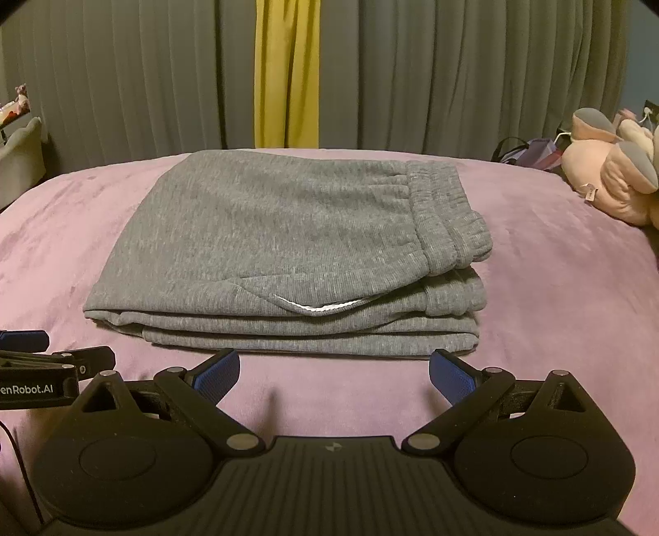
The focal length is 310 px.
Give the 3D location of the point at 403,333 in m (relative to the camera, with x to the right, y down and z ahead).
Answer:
(0.049, 0.039, 0.214)

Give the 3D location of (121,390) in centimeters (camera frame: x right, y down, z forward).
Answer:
(-6.0, 3.1, 6.6)

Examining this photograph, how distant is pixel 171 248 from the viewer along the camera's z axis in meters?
0.239

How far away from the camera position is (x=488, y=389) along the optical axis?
7.7 cm

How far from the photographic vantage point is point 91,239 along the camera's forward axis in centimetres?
30.7

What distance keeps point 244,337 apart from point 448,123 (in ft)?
4.082

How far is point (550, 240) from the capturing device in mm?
326

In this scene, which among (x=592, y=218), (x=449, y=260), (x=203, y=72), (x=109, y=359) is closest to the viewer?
(x=109, y=359)

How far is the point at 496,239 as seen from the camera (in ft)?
1.052

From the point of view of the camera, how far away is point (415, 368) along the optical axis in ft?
0.688

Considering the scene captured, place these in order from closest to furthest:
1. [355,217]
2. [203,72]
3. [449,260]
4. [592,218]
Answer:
[449,260]
[355,217]
[592,218]
[203,72]

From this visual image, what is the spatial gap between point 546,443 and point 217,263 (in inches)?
8.96

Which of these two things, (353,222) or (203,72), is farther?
(203,72)

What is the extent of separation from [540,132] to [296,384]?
1.503 m

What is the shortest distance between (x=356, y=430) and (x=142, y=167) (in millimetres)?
612

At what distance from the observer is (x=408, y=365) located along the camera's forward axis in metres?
0.212

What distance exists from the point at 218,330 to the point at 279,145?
1.091 meters

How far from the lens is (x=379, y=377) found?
0.205m

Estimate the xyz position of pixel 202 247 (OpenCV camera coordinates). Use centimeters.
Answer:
(-11.3, -2.8, 24.1)

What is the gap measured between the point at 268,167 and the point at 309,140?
94.6cm

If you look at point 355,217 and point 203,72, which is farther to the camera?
point 203,72

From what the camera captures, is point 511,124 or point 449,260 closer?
point 449,260

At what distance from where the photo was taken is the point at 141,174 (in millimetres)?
452
